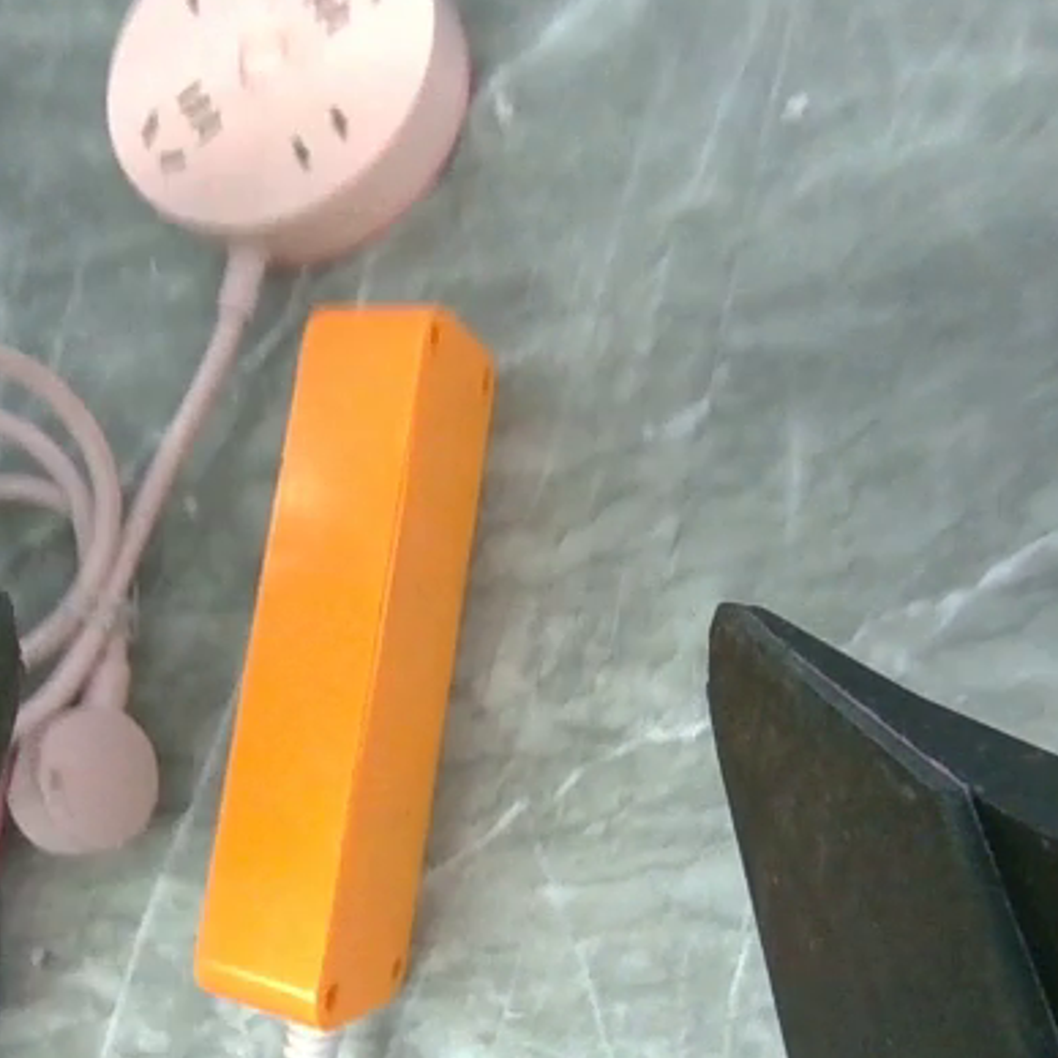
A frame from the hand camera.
Q: Width of the orange socket strip located at (306, 928) please. Give it in centimetres.
A: 4.8
Q: What's the span of the orange socket strip located at (306, 928) along its longest direction? Give it in centimetres.
A: 15.4
Q: Can you tell how far the round pink power strip located at (290, 69) is from the camera? Give it in centimetres.
A: 31.8
Q: dist the orange socket strip located at (306, 928) to the round pink power strip located at (290, 69)? Give it in centimetres.
A: 21.6
